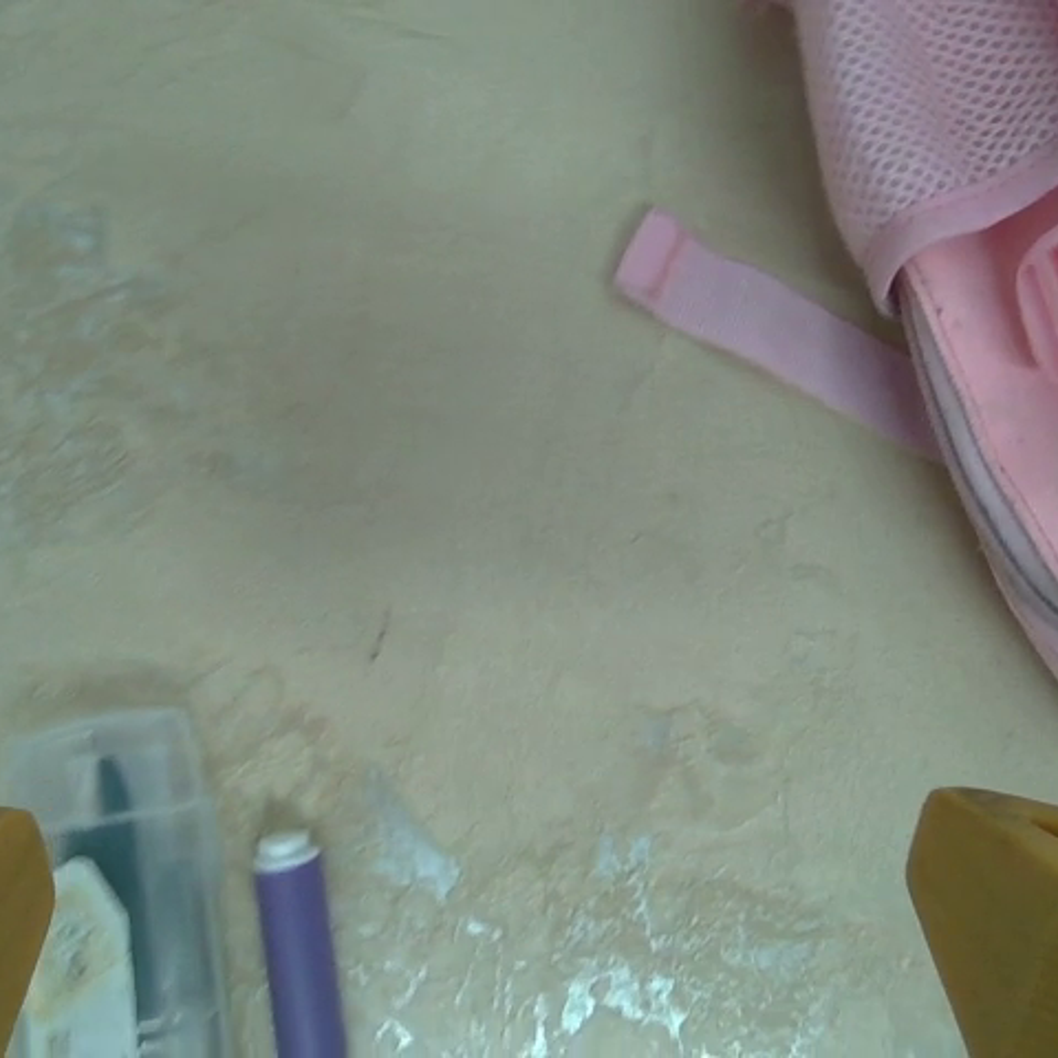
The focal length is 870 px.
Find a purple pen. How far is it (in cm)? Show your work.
Position in the image: (298, 959)
Endpoints: (263, 951), (331, 943)
Apparent span = sqrt((331 - 263)**2 + (951 - 943)**2) = 68 px
Real span ~ 1.5 cm
Depth = focal length * real span / apparent span = 870 * 1.5 / 68 = 19.2 cm
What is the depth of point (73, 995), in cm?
18.1
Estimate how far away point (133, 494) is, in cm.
21.4
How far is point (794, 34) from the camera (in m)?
0.250
